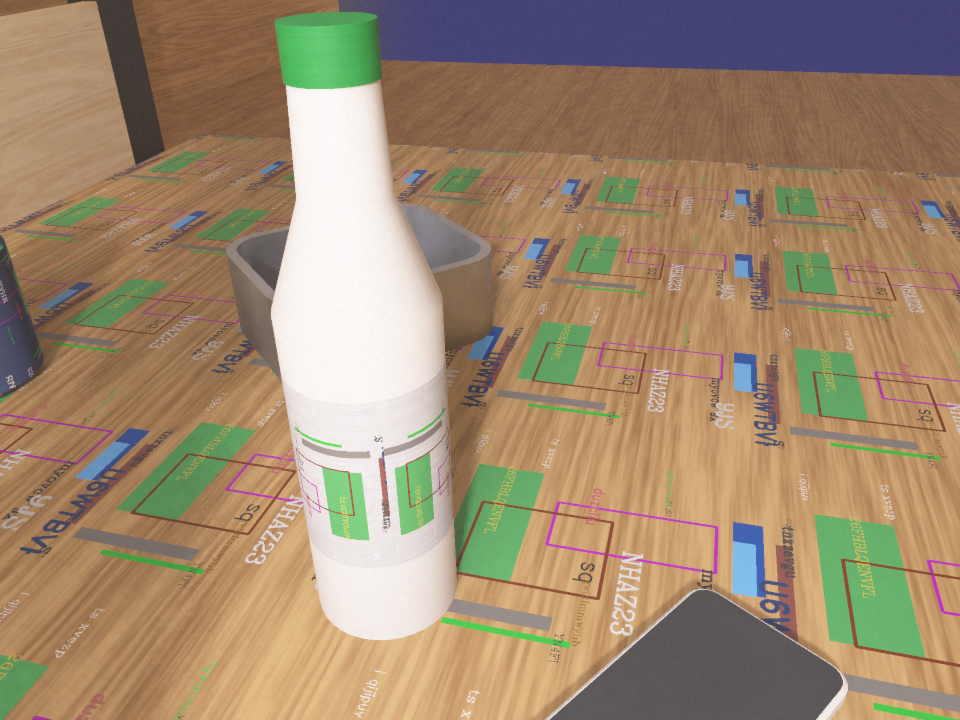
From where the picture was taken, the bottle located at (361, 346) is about 0.261 metres away.
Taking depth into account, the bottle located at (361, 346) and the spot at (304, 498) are 0.082 metres apart.
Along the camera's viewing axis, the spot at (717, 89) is 3.963 metres out.
